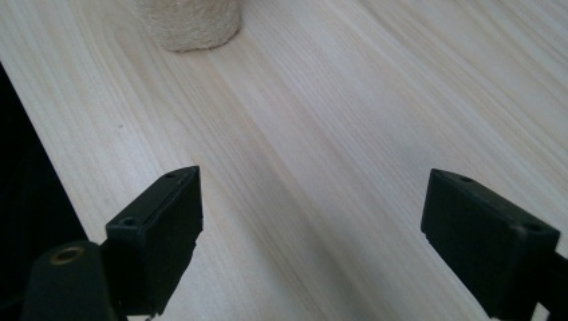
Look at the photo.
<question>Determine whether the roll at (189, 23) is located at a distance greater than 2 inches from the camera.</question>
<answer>Yes</answer>
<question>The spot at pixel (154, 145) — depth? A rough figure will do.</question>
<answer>6 inches</answer>
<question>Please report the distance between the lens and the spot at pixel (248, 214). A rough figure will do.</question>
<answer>6 inches</answer>
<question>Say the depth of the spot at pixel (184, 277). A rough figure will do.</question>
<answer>6 inches</answer>
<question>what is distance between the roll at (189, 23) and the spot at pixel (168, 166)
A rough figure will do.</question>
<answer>3 inches</answer>
